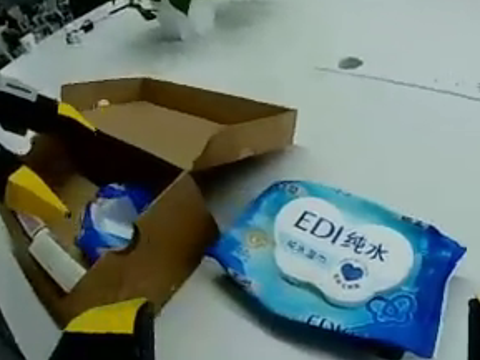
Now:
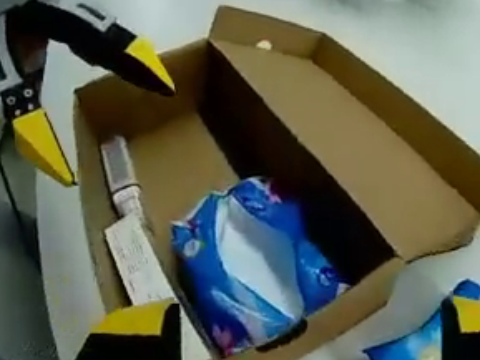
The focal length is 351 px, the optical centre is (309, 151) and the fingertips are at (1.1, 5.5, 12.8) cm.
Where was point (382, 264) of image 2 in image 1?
[176, 179]
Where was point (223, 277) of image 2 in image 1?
[101, 240]
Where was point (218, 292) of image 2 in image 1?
[100, 248]
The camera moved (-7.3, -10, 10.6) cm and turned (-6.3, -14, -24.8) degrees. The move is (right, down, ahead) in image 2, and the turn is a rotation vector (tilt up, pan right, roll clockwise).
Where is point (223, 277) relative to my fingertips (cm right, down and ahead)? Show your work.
Match in image 1: (101, 240)
Lens distortion: too large to triangulate
Depth by eye ≈ 19.4 cm
Right of the camera ≈ -5.1 cm
Down from the camera ≈ 7.5 cm
Offset = (right, down, depth) - fingertips = (-5.1, 7.5, 19.4) - (1.1, 5.5, 12.8) = (-6.2, 2.0, 6.6) cm
Would the fingertips close on that exact spot? no
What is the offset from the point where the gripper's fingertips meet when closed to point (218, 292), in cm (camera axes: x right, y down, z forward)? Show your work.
Match in image 1: (100, 248)
Lens distortion: too large to triangulate
Depth by eye ≈ 19.2 cm
Right of the camera ≈ -5.4 cm
Down from the camera ≈ 8.5 cm
Offset = (right, down, depth) - fingertips = (-5.4, 8.5, 19.2) - (1.1, 5.5, 12.8) = (-6.5, 3.0, 6.4) cm
Would the fingertips close on that exact spot? no
